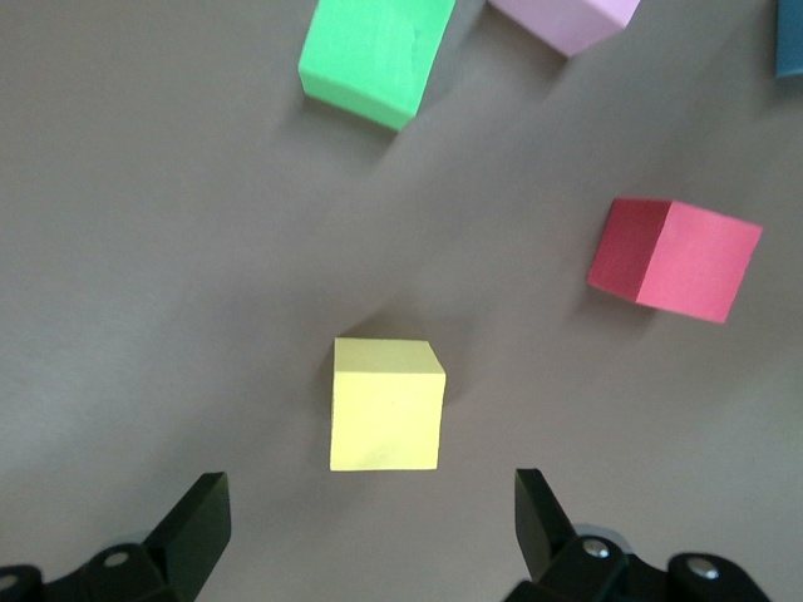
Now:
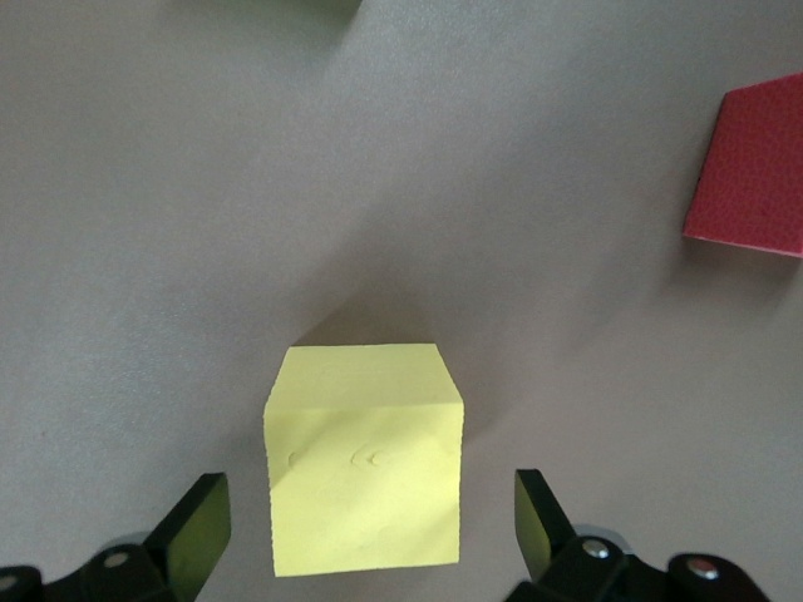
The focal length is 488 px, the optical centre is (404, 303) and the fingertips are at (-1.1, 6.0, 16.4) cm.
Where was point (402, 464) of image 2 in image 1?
[408, 408]
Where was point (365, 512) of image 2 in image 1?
[385, 435]
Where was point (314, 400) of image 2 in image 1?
[359, 367]
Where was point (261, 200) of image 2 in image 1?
[327, 246]
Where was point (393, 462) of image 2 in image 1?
[403, 406]
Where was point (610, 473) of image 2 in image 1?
[535, 432]
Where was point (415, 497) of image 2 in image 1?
[415, 428]
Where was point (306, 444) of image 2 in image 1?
[356, 391]
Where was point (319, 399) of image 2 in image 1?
[362, 367]
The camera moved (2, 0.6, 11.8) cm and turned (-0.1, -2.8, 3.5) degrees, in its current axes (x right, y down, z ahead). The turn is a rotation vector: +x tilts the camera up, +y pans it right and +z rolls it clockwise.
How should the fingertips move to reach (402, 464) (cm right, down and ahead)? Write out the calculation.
Same point in image 1: (408, 408)
Lens distortion: small
Without the rotation = (408, 408) rotated by (0.1, 2.8, -3.5) degrees = (438, 406)
Shift in y = 406 - 464 = -58 px
Pixels from centre = 406 - 303 = 103 px
Depth = (focal length * move down - pixels from centre * move ahead) / shift = (488 * 0.6 - 103 * 11.8) / (-58) = (292.8 - 1215.4) / (-58) = -922.6 / (-58) = 15.9 cm
Right of the camera = (x - centre x) * depth / focal length = (402 - 404) * 15.9 / 488 = -0.1 cm
Down from the camera = (y - centre y) * depth / focal length = (464 - 303) * 15.9 / 488 = 5.2 cm
Offset = (right, down, depth) - fingertips = (-0.1, 5.2, 15.9) - (-1.1, 6.0, 16.4) = (1.0, -0.8, -0.5) cm
Between the fingers? yes
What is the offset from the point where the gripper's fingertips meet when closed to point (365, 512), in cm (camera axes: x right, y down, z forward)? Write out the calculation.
Same point in image 1: (385, 435)
Lens distortion: small
Without the rotation = (385, 435) rotated by (0.1, 2.8, -3.5) degrees = (417, 434)
Shift in y = 434 - 512 = -78 px
Pixels from centre = 434 - 303 = 131 px
Depth = (focal length * move down - pixels from centre * move ahead) / shift = (488 * 0.6 - 131 * 11.8) / (-78) = (292.8 - 1545.8) / (-78) = -1253 / (-78) = 16.1 cm
Right of the camera = (x - centre x) * depth / focal length = (365 - 404) * 16.1 / 488 = -1.3 cm
Down from the camera = (y - centre y) * depth / focal length = (512 - 303) * 16.1 / 488 = 6.9 cm
Offset = (right, down, depth) - fingertips = (-1.3, 6.9, 16.1) - (-1.1, 6.0, 16.4) = (-0.2, 0.9, -0.3) cm
Between the fingers? maybe
